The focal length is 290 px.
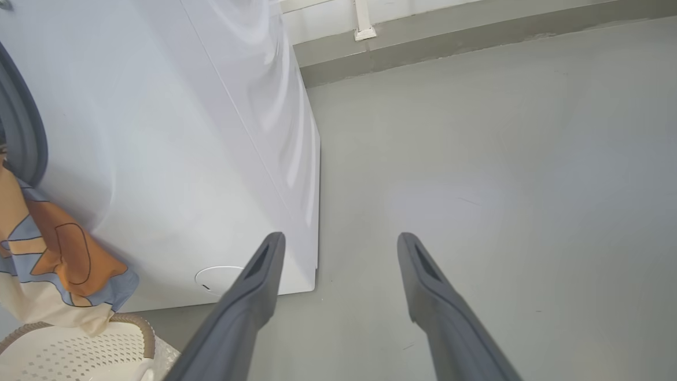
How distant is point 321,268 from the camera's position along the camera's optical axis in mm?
459

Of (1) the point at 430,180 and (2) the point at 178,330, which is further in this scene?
(1) the point at 430,180

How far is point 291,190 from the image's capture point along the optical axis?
14.91 inches

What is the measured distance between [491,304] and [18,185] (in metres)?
0.548

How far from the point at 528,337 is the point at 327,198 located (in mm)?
376

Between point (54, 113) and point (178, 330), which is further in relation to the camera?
point (178, 330)

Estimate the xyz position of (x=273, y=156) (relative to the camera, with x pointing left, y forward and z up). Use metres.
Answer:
(0.076, 0.330, 0.040)

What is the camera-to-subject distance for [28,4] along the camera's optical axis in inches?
6.16

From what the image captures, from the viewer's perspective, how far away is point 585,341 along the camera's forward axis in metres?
0.312

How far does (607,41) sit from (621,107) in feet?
1.028

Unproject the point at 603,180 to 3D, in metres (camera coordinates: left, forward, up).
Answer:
(-0.427, 0.449, 0.016)

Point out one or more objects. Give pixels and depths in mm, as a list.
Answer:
- washing machine [194,131]: 209 mm

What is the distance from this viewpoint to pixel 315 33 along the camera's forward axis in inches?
36.40

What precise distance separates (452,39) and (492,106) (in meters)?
0.292

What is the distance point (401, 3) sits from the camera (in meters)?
0.893

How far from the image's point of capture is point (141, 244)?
31.2cm

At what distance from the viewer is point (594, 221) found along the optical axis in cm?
40.8

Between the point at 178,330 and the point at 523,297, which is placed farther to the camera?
the point at 178,330
